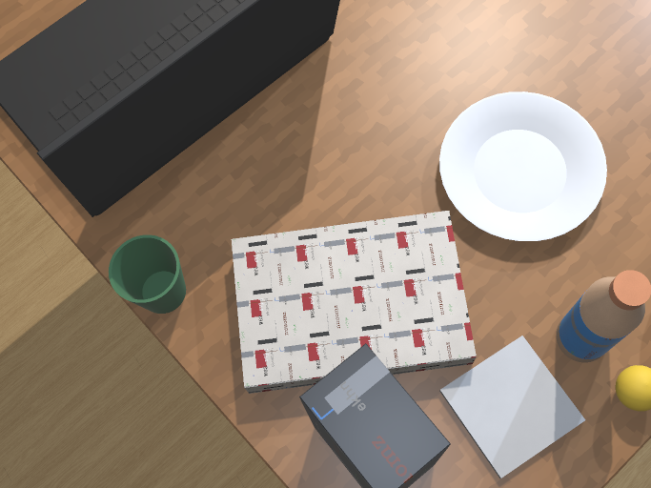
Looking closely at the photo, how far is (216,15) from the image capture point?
3.089ft

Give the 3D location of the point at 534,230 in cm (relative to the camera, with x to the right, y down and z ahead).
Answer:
(21.2, -1.4, 82.8)

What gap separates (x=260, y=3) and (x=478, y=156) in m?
0.295

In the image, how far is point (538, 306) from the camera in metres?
0.816

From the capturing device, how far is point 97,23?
948 mm

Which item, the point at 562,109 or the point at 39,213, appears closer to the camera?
the point at 562,109

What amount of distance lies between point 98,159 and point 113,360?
0.992 metres

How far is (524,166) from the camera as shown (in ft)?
2.839

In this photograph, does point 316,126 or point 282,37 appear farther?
point 316,126

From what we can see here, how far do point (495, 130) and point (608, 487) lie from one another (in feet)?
3.068

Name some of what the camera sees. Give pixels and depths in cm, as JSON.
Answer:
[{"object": "box", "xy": [374, 426], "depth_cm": 61.1}, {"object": "laptop", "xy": [172, 90], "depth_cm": 73.4}, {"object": "plate", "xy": [522, 166], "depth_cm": 86.5}, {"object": "book", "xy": [350, 299], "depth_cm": 79.5}]

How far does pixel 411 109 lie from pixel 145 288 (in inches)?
13.63

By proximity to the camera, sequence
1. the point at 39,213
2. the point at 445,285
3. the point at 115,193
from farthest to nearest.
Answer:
the point at 39,213 → the point at 115,193 → the point at 445,285

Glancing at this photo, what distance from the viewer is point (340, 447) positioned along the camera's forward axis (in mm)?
606

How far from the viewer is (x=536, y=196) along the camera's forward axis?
852 mm

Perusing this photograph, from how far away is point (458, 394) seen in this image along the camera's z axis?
2.566 ft

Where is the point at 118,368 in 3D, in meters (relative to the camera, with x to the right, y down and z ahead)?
(-0.420, 0.252, 1.655)

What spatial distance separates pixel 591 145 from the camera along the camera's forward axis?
85.6 centimetres
